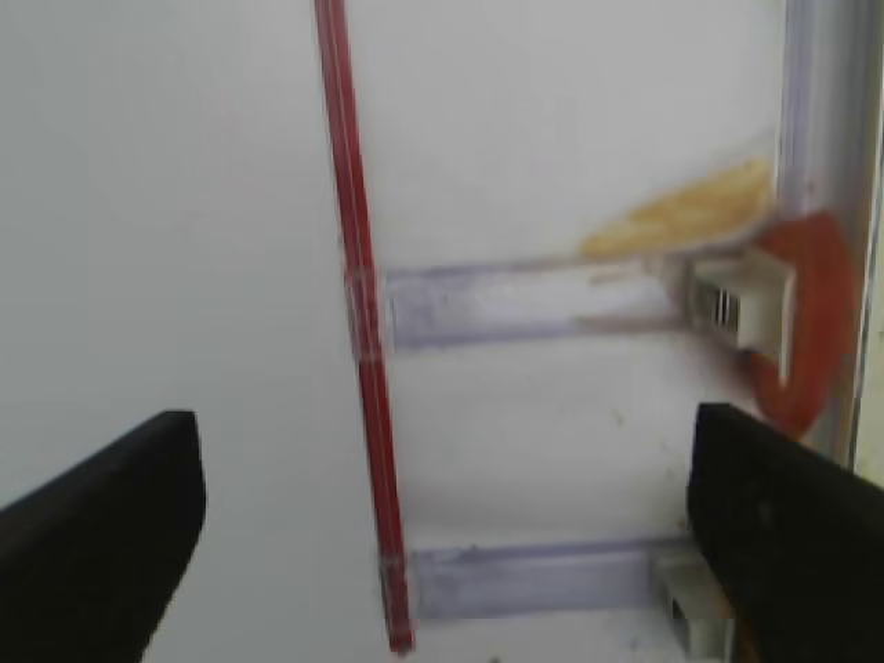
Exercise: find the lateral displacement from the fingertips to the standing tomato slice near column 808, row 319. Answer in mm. About 120 millimetres right, I think.
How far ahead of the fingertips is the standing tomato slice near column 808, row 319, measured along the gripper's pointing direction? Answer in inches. Looks like 4.0 inches.
